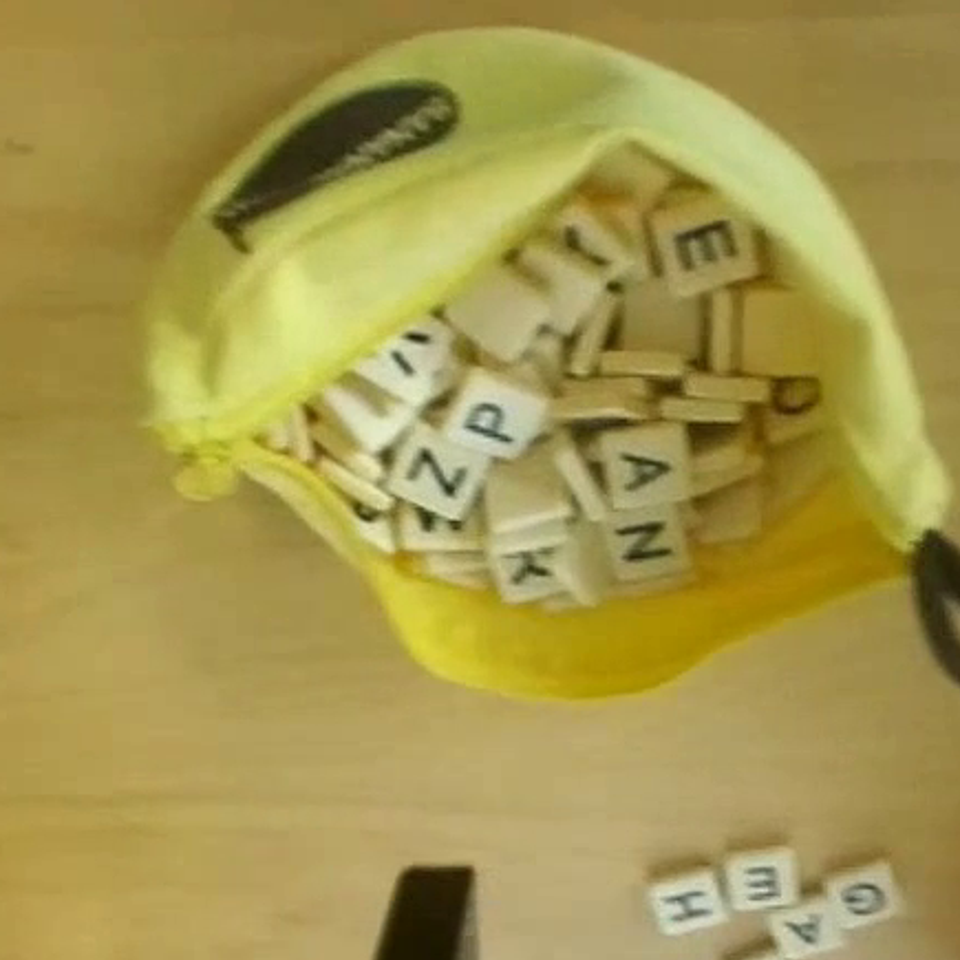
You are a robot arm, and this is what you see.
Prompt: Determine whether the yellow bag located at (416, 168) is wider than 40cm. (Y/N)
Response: N.

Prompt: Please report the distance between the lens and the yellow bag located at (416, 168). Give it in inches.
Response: 11.9

